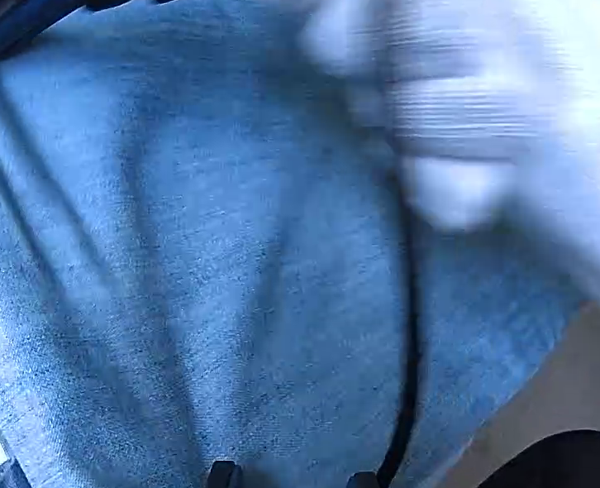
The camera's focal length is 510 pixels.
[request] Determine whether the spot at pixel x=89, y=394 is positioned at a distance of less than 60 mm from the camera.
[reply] No
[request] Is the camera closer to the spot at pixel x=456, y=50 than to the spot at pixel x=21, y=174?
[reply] Yes
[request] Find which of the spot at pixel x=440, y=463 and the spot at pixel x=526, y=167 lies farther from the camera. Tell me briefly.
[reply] That's the spot at pixel x=440, y=463.
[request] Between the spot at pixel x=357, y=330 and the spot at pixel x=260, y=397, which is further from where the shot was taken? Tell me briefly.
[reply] The more distant is the spot at pixel x=357, y=330.
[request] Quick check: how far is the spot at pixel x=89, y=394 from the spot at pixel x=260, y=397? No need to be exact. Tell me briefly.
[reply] Estimated: 47 mm.
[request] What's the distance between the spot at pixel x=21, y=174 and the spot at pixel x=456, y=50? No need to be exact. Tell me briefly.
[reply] 115 mm or so.
